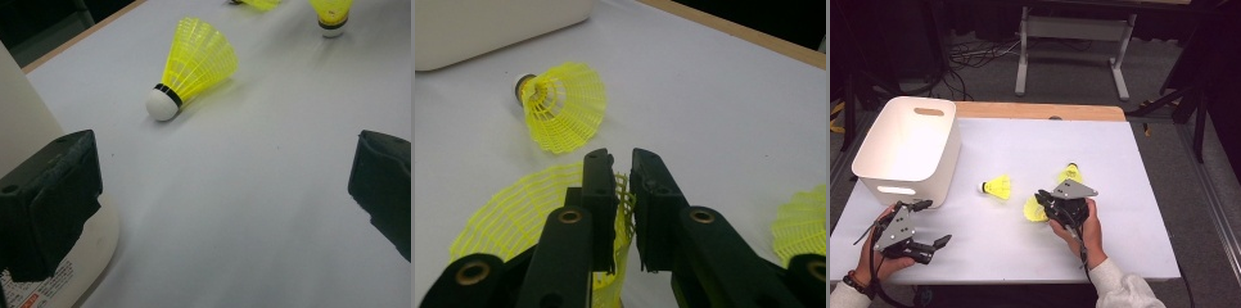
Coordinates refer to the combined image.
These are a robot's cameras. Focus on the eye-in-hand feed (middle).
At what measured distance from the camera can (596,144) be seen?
216 millimetres

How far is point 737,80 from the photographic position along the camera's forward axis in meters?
0.298

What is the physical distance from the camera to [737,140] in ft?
0.771

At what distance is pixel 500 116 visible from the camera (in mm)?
226

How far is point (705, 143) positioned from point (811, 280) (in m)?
0.180

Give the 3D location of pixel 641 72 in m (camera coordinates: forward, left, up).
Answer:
(0.292, -0.021, 0.085)

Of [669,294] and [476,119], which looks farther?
[476,119]

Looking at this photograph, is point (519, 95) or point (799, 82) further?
point (799, 82)

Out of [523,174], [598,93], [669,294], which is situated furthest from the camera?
[598,93]

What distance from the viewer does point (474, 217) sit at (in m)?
0.162

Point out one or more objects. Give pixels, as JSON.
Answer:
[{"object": "yellow mesh-skirted shuttlecock", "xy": [518, 222]}]

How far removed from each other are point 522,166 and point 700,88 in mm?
188

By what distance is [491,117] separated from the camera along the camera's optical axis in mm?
224

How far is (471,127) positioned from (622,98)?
0.132 metres

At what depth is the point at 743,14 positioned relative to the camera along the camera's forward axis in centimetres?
147.4

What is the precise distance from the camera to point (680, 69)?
0.303m

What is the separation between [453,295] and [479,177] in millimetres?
150

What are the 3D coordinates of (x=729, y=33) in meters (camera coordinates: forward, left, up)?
(0.410, -0.153, 0.171)
